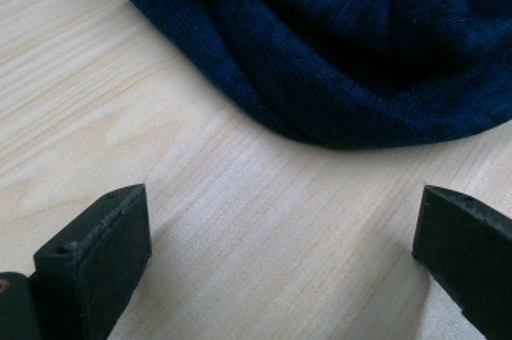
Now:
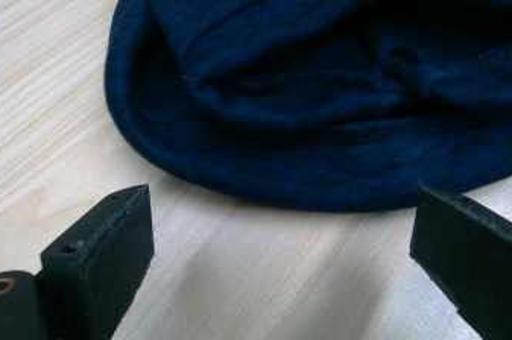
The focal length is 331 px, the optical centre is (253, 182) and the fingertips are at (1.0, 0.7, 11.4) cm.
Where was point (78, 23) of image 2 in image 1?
[88, 4]
